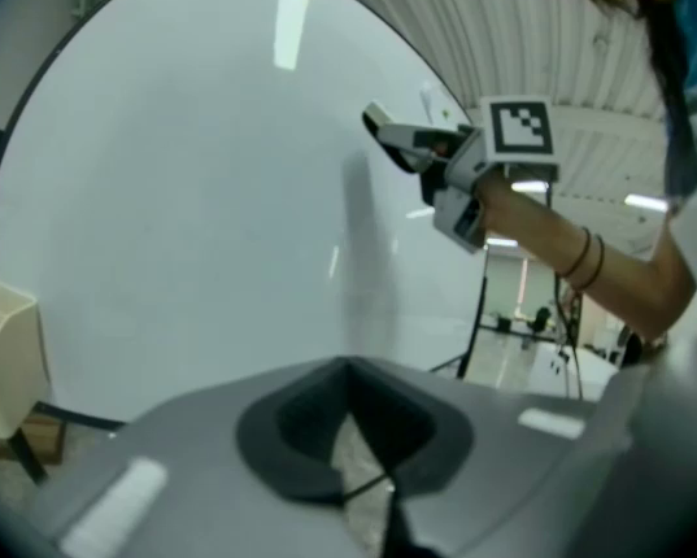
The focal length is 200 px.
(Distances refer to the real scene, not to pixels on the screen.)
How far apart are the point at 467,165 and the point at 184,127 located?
29.1 cm

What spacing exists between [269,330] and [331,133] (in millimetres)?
285

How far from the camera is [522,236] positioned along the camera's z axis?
15.8cm

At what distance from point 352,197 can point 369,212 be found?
3.8 cm

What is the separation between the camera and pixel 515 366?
10.598 feet

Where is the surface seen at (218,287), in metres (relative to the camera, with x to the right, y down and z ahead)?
(-0.141, 0.011, 0.191)

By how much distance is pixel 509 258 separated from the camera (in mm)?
4588

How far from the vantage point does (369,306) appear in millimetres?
327

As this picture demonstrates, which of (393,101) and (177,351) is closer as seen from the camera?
(177,351)

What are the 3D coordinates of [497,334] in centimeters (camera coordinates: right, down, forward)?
(416.4, 161.7, 469.5)

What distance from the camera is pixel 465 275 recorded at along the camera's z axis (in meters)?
0.57

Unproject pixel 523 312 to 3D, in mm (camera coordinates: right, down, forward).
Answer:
(4833, 1011, 4386)

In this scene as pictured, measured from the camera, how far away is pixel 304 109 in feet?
0.68

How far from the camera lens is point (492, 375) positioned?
3079 mm

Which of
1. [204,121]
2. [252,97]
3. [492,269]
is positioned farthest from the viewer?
[492,269]

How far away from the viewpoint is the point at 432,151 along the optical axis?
0.547ft

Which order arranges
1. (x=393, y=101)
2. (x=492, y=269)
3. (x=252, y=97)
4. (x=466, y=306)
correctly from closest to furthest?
(x=252, y=97) < (x=393, y=101) < (x=466, y=306) < (x=492, y=269)

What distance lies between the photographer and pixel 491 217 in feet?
0.57

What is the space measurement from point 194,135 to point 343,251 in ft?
0.78

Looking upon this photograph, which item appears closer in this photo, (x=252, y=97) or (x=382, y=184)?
(x=252, y=97)

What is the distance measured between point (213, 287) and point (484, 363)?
4.75 meters

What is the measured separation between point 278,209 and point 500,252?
6.10 meters

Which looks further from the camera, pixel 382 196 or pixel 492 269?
pixel 492 269
